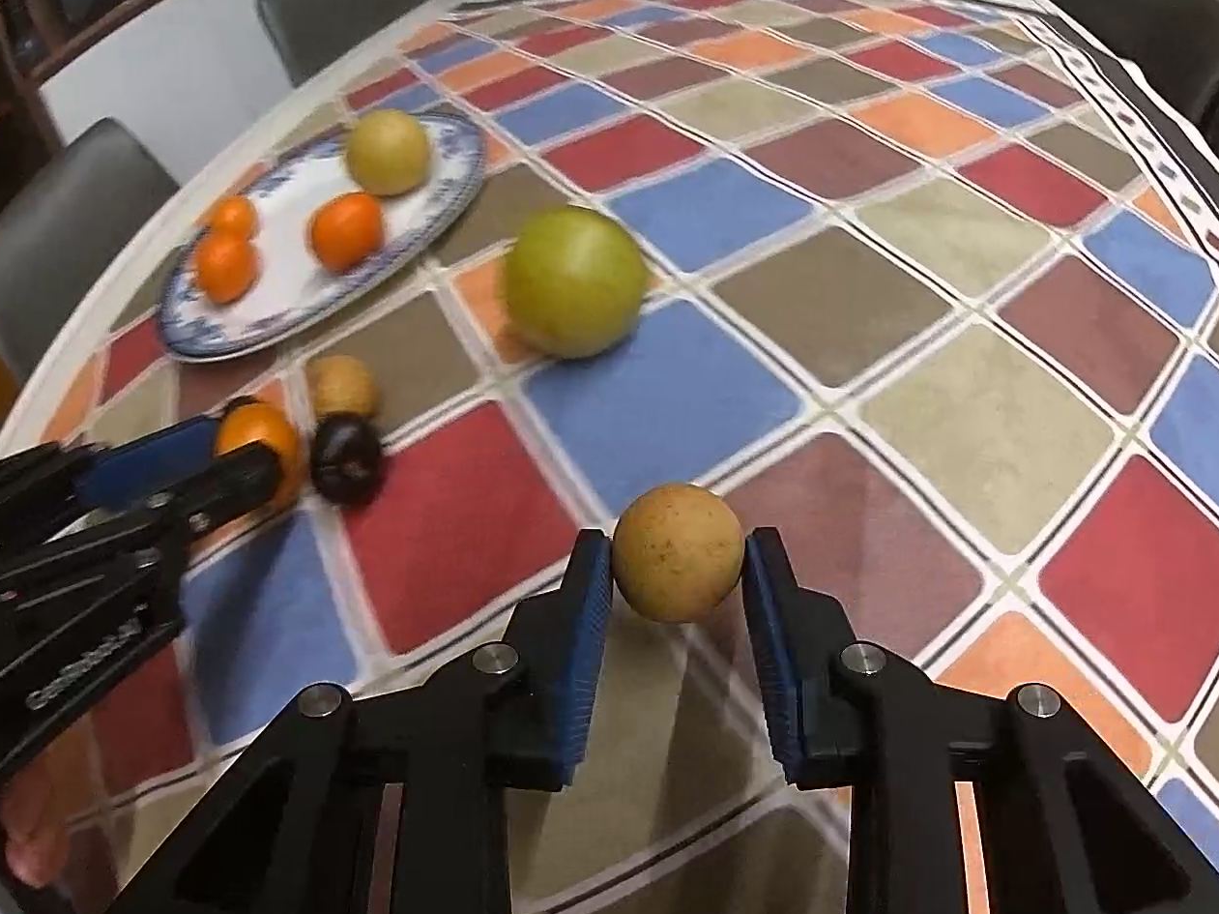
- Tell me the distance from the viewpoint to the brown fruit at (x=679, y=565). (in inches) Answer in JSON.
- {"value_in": 4.1}
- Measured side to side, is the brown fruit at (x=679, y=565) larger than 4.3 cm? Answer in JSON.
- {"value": false}
